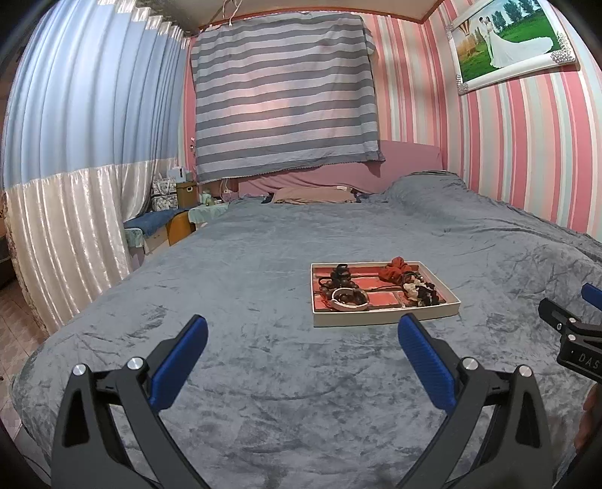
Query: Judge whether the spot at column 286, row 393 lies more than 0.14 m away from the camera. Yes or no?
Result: yes
